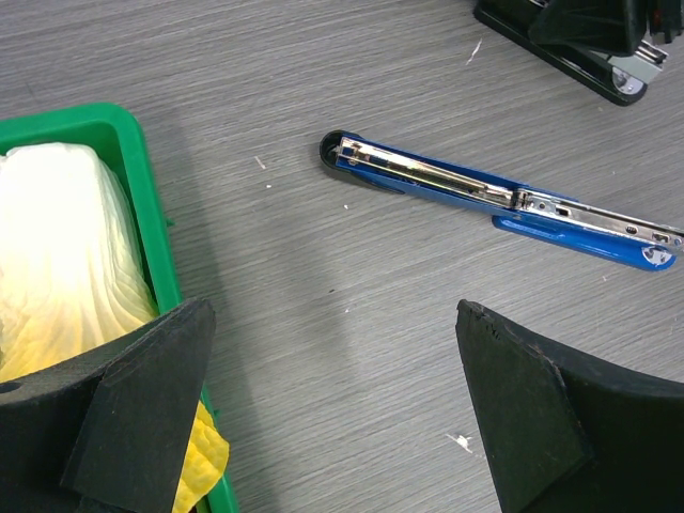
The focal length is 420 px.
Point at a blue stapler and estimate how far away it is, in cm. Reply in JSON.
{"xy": [521, 208], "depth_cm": 29.0}
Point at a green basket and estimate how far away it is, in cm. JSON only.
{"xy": [105, 127], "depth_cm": 22.3}
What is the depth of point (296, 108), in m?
0.298
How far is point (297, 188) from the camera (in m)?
0.294
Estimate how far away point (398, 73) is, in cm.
31.1
